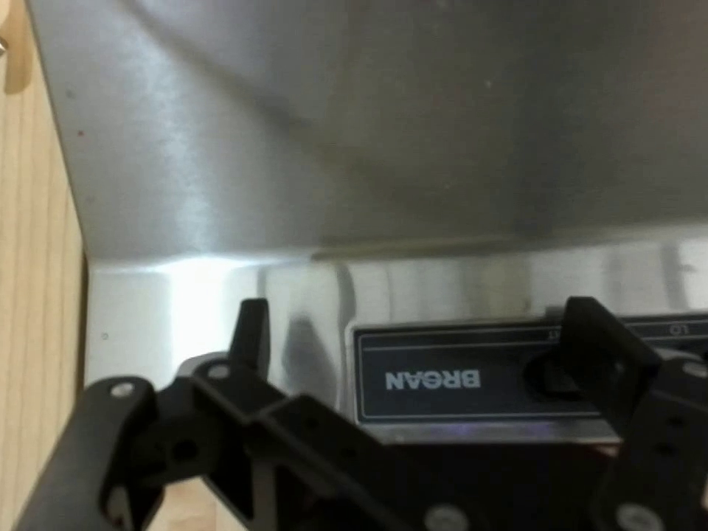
(1) How far off is pixel (203, 470) from whoever took this picture?
1: 11 centimeters
2: 16 centimeters
Solution: 1
(2) How far would I have to move to get from the black rectangular BROAN control panel @ (467, 405) to the silver stainless-steel range hood @ (393, 162) in a straight line?
1: 4 centimeters
2: 8 centimeters
3: 2 centimeters
4: 16 centimeters
Solution: 2
(3) Which one is farther, camera-wise: the black rectangular BROAN control panel @ (467, 405) or pixel (526, 38)?
1: the black rectangular BROAN control panel @ (467, 405)
2: pixel (526, 38)
Solution: 1
(4) Distance of the silver stainless-steel range hood @ (393, 162) from camera < 7.3 centimeters?
1: Yes
2: No
Solution: 2
(5) I'm trying to tell which is farther from the camera, pixel (290, 177) or pixel (209, 396).
1: pixel (209, 396)
2: pixel (290, 177)
Solution: 2
(6) Relative to the camera, is pixel (397, 352) nearer than pixel (700, 481)?
1: Yes
2: No
Solution: 2
(7) Guess how far pixel (633, 488) is from the lens.
1: 8 centimeters
2: 4 centimeters
Solution: 1
